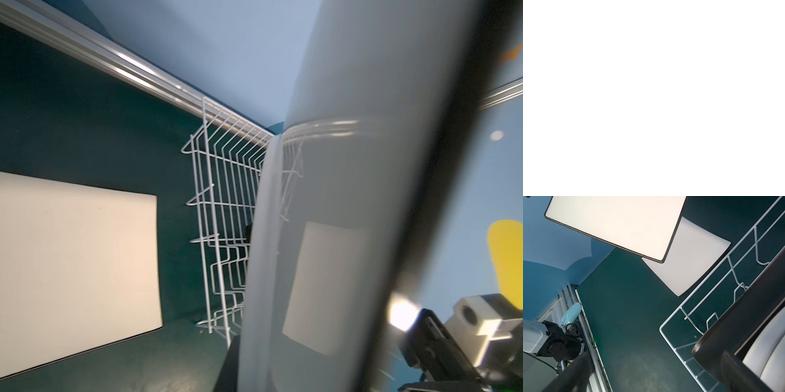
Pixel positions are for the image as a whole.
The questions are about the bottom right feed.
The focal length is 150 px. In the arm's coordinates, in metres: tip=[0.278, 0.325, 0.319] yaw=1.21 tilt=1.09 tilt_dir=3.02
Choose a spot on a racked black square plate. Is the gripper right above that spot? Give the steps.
Racked black square plate: pixel (760, 300)
Going straight down, the gripper lands at: (708, 369)
Error right in the image ≈ 0.095 m
Error up in the image ≈ 0.058 m
Image right, in the arm's axes = (cos(yaw), sin(yaw)) = (cos(1.21), sin(1.21)) = (0.353, 0.936)
Image up, in the arm's axes = (-sin(yaw), cos(yaw)) = (-0.936, 0.353)
Move = error right · image right + error up · image up = 0.095 · (0.353, 0.936) + 0.058 · (-0.936, 0.353) = (-0.021, 0.109) m
Goal = tip + move = (0.278, 0.325) + (-0.021, 0.109) = (0.257, 0.434) m
Distance to move = √((-0.021)² + 0.109²) = 0.111 m
Lined up (within 0.02 m)? 0.111 ≥ 0.02, so no
